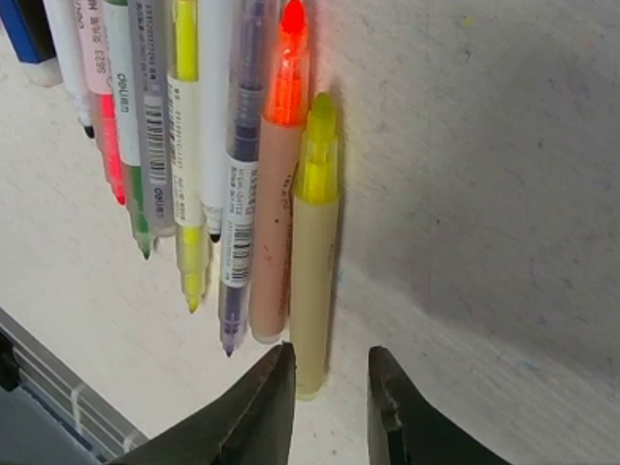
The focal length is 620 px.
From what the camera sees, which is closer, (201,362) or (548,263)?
(548,263)

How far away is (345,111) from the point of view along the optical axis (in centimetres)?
13.9

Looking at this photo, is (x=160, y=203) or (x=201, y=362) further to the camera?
(x=201, y=362)

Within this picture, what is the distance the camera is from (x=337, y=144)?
14.2 cm

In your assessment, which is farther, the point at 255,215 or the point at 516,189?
the point at 255,215

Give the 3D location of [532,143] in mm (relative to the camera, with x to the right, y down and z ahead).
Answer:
(42, -17, 115)

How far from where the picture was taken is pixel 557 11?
10.1cm

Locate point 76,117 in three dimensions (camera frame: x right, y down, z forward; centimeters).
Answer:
(-7.5, -3.7, 21.1)

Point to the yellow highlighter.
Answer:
(313, 242)

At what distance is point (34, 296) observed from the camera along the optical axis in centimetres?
33.6

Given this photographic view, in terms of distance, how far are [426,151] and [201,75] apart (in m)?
0.056

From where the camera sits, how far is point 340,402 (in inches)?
7.99

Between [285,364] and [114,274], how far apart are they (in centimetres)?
13.8

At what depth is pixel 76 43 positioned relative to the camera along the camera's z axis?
17.8 centimetres

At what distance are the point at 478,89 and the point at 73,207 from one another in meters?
0.181

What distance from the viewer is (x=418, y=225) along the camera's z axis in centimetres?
14.3

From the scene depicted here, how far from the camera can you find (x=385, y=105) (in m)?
0.132

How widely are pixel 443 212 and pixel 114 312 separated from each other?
188mm
